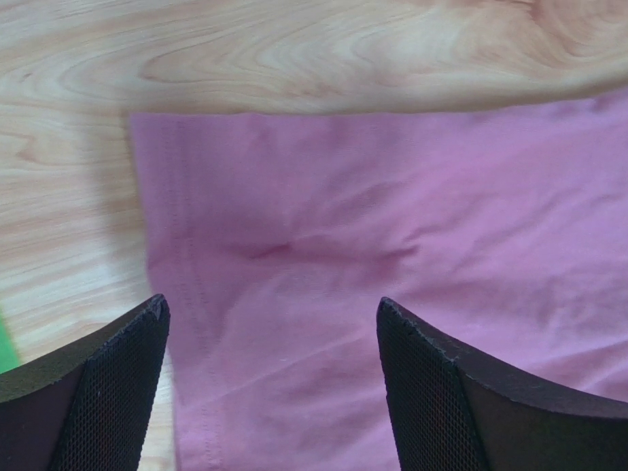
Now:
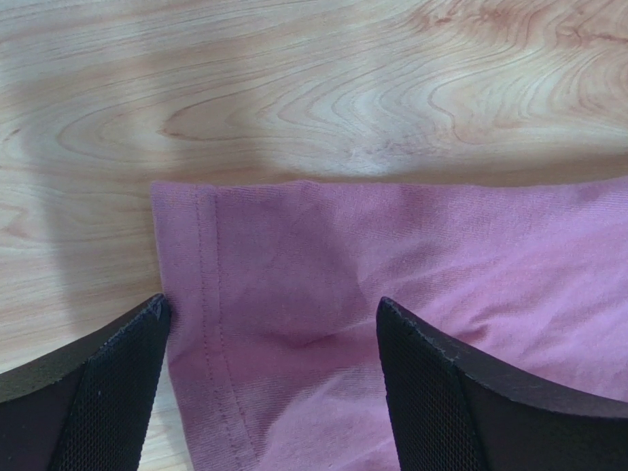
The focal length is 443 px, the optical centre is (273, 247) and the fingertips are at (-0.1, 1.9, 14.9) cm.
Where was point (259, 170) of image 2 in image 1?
[216, 106]
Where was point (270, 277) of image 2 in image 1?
[229, 195]
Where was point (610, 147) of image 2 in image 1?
[510, 89]
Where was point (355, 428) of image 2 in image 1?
[305, 328]
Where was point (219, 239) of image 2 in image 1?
[185, 163]
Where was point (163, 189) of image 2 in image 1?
[140, 122]
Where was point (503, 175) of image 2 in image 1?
[421, 113]
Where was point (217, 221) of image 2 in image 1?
[184, 148]
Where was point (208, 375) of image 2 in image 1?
[178, 277]
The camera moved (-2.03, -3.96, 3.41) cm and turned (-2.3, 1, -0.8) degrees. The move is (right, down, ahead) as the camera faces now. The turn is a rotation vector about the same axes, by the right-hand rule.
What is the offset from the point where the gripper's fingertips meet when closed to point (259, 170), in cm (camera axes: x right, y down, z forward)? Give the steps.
Same point in image 1: (216, 106)
Lens distortion: small
Corrected for the turn = (216, 106) rotated by (2.3, -1, 0.8) degrees = (209, 85)
Shift in y = 85 - 170 = -85 px
Pixels from centre = 85 - 247 = -162 px
Depth = (focal length × move down - pixels from centre × move ahead) / shift = (443 × (-3.96) - (-162) × 3.41) / (-85) = (-1754.28 - (-552.42)) / (-85) = -1201.86 / (-85) = 14.1 cm
Right of the camera = (x - centre x) × depth / focal length = (259 - 273) × 14.1 / 443 = -0.4 cm
Down from the camera = (y - centre y) × depth / focal length = (170 - 247) × 14.1 / 443 = -2.5 cm
From the fingertips = (right, down, depth) - fingertips = (-0.4, -2.5, 14.1) - (-0.1, 1.9, 14.9) = (-0.3, -4.4, -0.8) cm
Would the fingertips close on that exact spot? no
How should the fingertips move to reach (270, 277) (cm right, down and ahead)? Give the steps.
Same point in image 1: (229, 195)
Lens distortion: small
Corrected for the turn = (229, 195) rotated by (2.3, -1, 0.8) degrees = (222, 176)
Shift in y = 176 - 277 = -101 px
Pixels from centre = 176 - 247 = -71 px
Depth = (focal length × move down - pixels from centre × move ahead) / shift = (443 × (-3.96) - (-71) × 3.41) / (-101) = (-1754.28 - (-242.11)) / (-101) = -1512.17 / (-101) = 15.0 cm
Right of the camera = (x - centre x) × depth / focal length = (270 - 273) × 15.0 / 443 = -0.1 cm
Down from the camera = (y - centre y) × depth / focal length = (277 - 247) × 15.0 / 443 = 1.0 cm
From the fingertips = (right, down, depth) - fingertips = (-0.1, 1.0, 15.0) - (-0.1, 1.9, 14.9) = (0.0, -0.9, 0.1) cm
Would the fingertips close on that exact spot? maybe
